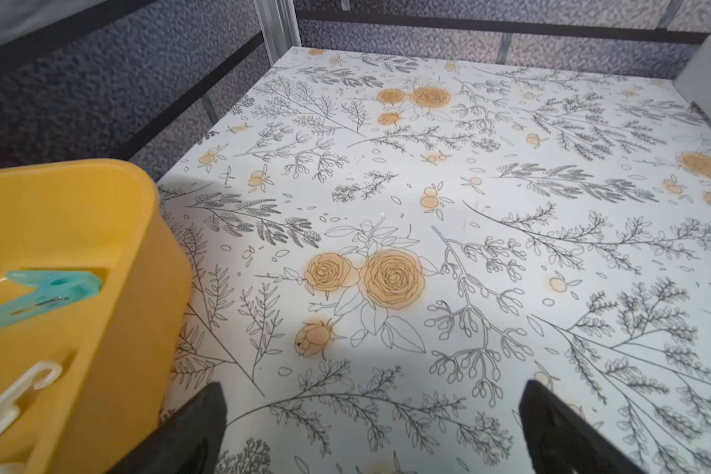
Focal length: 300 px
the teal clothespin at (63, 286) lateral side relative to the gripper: left
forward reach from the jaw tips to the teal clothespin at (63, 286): 7.9 centimetres
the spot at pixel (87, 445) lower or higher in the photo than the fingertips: lower
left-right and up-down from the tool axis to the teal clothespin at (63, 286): left 17.9 centimetres; down 2.2 centimetres
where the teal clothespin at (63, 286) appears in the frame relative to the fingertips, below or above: above
